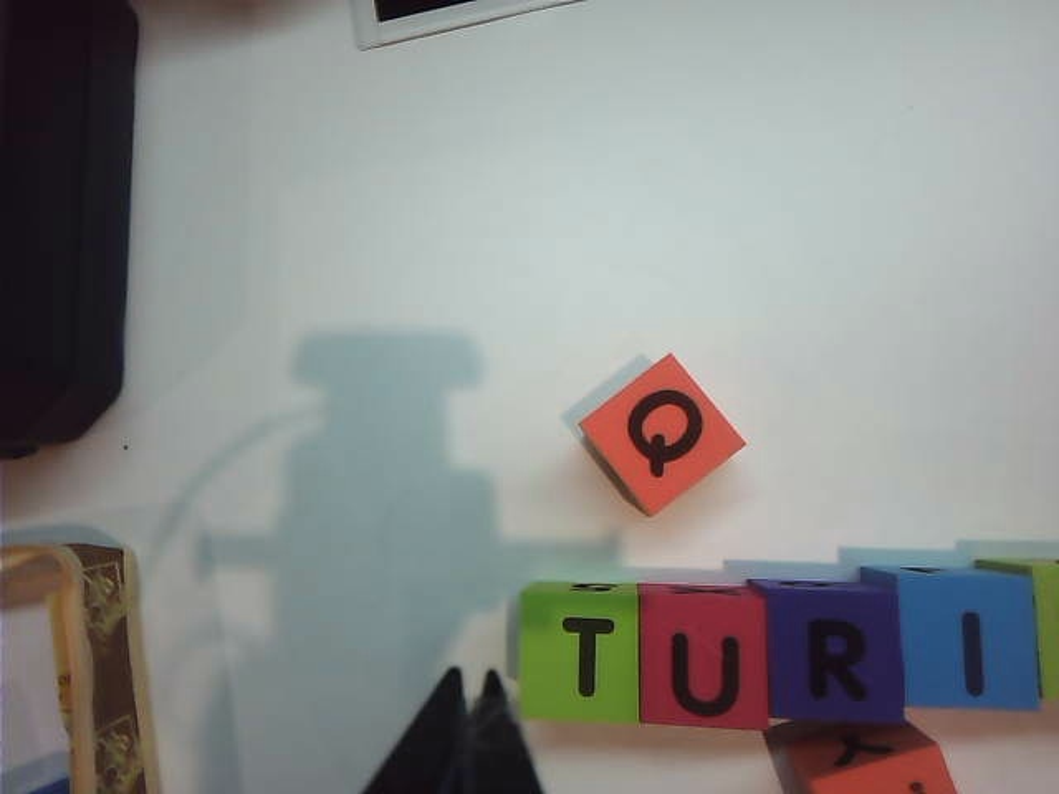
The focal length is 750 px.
[INFO] width across the lime green block at (579, 637): 5 cm
